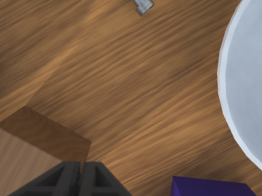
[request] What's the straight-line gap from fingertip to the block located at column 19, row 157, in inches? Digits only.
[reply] 3
